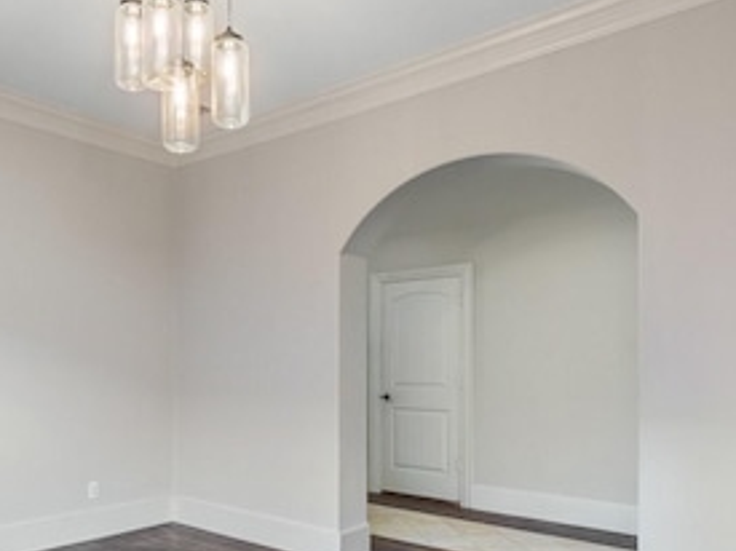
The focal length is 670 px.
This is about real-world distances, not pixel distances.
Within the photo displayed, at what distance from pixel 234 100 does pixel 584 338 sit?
4.06m

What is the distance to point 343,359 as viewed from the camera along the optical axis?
4273 mm

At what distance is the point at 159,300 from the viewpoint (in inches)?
197

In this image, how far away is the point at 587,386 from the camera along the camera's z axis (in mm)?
5613

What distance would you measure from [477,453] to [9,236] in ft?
13.9

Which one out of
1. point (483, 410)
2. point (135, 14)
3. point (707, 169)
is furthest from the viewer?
point (483, 410)

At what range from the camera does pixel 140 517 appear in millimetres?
4597

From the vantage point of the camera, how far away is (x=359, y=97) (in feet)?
14.2

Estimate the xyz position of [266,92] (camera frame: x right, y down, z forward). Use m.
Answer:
(-0.68, -1.11, 4.32)

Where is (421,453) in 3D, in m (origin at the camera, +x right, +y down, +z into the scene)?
(0.45, 1.72, 6.41)

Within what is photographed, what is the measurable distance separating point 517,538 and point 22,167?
4.30 metres

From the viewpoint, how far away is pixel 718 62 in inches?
131

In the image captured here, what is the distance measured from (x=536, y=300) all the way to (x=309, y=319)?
2329mm

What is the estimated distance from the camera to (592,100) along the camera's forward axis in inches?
141

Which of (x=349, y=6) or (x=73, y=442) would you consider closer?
(x=349, y=6)

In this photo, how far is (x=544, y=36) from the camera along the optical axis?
3703 millimetres

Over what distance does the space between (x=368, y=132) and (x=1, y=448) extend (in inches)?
118

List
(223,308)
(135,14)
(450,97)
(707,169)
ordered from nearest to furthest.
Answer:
(135,14), (707,169), (450,97), (223,308)

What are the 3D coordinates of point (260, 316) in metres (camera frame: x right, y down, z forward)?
(-0.78, 0.30, 4.61)

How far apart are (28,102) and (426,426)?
4333 millimetres

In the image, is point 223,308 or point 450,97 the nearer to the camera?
point 450,97

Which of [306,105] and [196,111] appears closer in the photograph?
[196,111]

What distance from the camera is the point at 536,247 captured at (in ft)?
19.6
